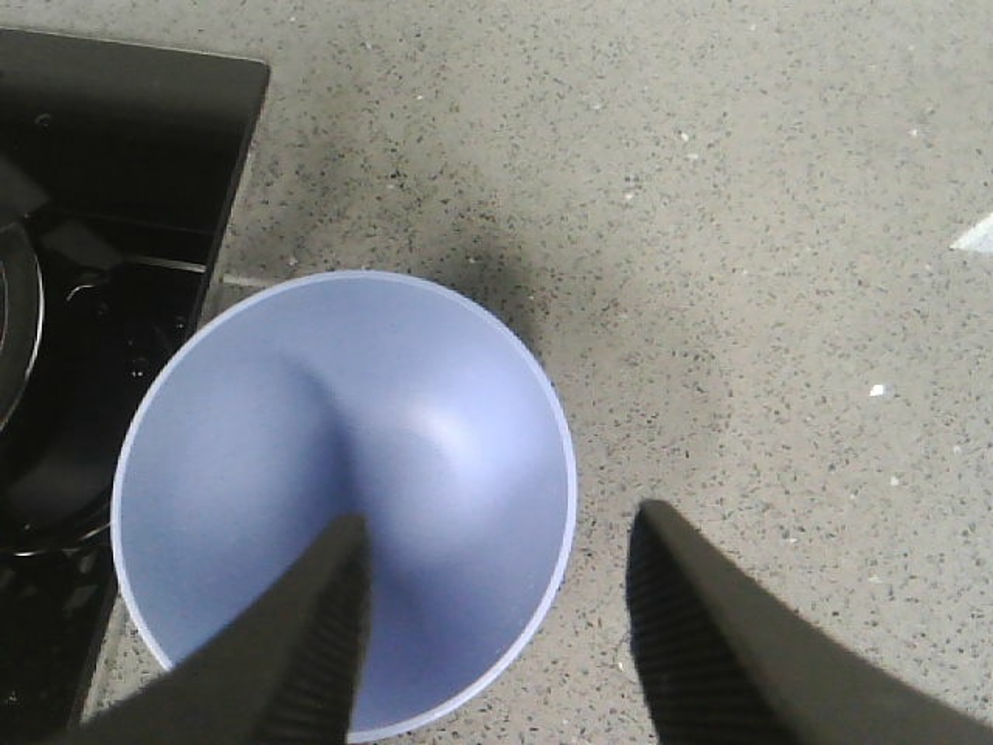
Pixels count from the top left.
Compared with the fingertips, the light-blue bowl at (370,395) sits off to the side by 5.2 cm left.
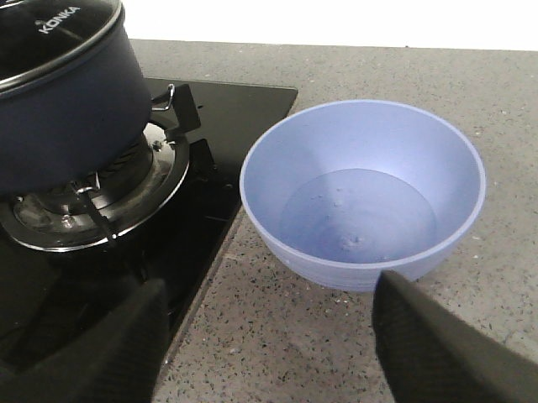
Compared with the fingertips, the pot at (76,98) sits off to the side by 12.3 cm left.
